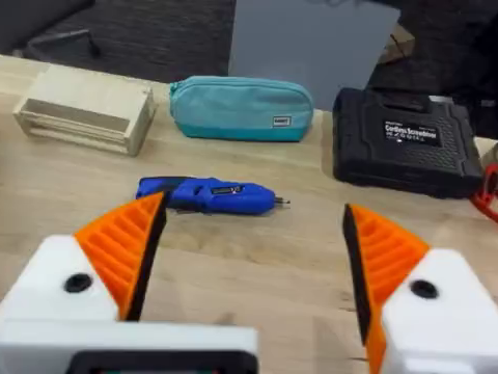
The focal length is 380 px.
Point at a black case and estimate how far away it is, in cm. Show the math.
Position in the image: (404, 140)
Endpoints: (400, 189), (414, 102)
Apparent span = √((414 − 400)² + (189 − 102)²) = 88 px
Actual span ≈ 15.2 cm
Depth = focal length × actual span ÷ apparent span = 380 × 15.2 ÷ 88 = 65.6 cm
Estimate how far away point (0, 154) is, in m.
0.603
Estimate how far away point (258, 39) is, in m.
1.471
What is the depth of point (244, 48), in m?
1.515
